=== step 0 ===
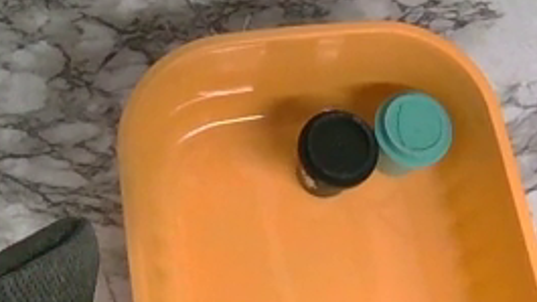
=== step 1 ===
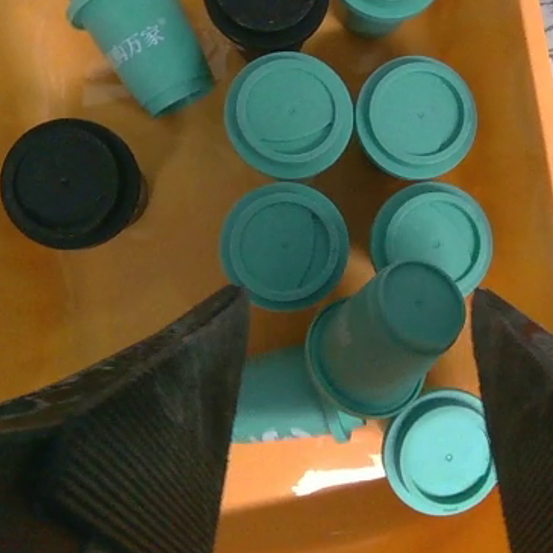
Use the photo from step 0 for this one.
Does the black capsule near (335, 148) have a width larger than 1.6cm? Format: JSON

{"answer": true}

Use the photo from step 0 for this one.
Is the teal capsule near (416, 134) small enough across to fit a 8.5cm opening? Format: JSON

{"answer": true}

